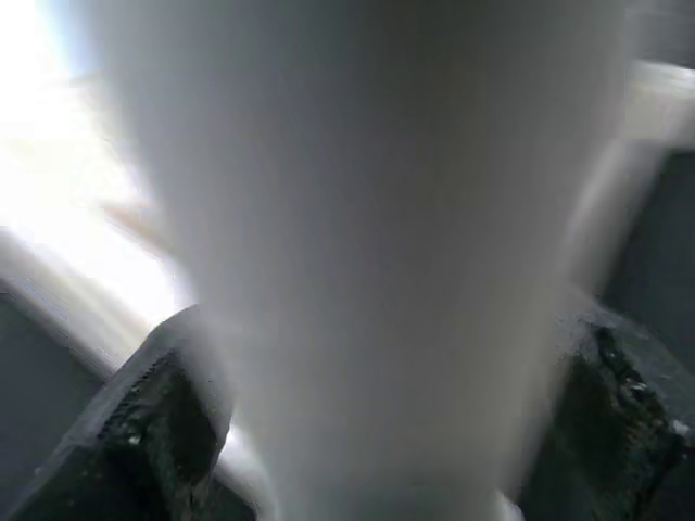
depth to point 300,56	71mm
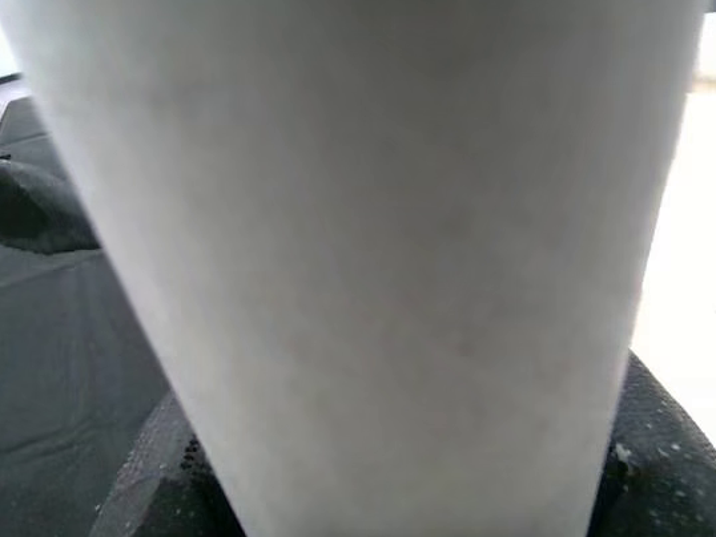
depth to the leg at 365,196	41mm
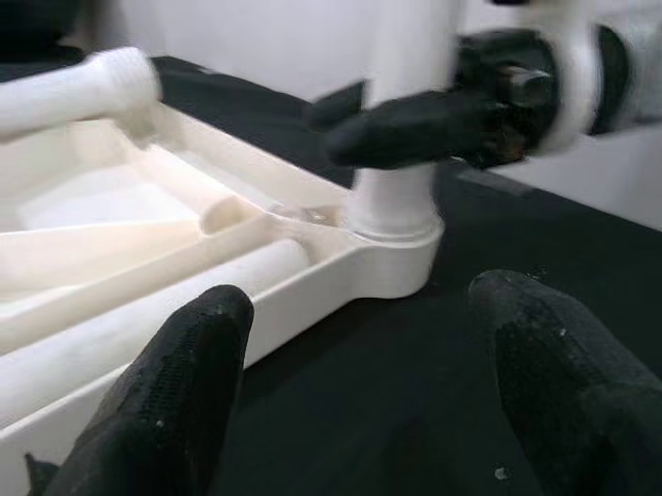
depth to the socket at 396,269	239mm
